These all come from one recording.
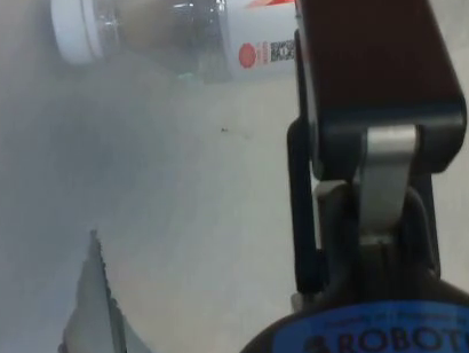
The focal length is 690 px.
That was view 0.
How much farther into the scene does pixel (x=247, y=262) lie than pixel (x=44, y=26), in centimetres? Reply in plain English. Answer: The offset in depth of pixel (x=247, y=262) relative to pixel (x=44, y=26) is 12 centimetres.
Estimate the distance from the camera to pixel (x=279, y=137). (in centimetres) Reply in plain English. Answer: The camera is separated from pixel (x=279, y=137) by 41 centimetres.
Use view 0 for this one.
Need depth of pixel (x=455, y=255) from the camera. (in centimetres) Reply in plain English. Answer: From the lens, pixel (x=455, y=255) is about 50 centimetres away.
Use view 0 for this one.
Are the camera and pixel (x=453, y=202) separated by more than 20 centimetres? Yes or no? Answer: yes
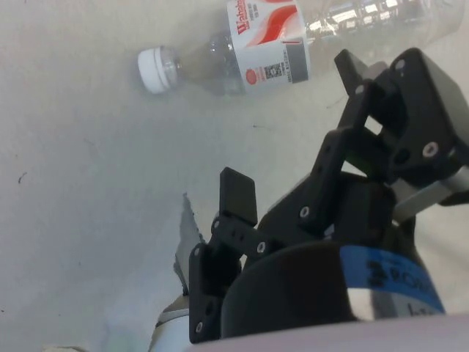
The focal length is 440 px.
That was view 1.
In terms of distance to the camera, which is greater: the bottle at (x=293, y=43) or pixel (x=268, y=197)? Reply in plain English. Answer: In terms of distance to the camera, between the bottle at (x=293, y=43) and pixel (x=268, y=197) the larger belongs to pixel (x=268, y=197).
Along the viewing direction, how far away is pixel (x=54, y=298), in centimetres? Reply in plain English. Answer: Looking through the camera, pixel (x=54, y=298) is about 54 centimetres away.
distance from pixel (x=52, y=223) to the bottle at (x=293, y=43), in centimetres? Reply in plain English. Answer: Going straight from pixel (x=52, y=223) to the bottle at (x=293, y=43) covers 31 centimetres.
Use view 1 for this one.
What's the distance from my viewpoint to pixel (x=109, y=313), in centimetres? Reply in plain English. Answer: The estimated depth of pixel (x=109, y=313) from the camera is 56 centimetres.
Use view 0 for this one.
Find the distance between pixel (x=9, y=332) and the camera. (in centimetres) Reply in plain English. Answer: As far as I can tell, pixel (x=9, y=332) is 46 centimetres from the camera.
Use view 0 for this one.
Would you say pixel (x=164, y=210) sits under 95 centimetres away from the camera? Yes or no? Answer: yes
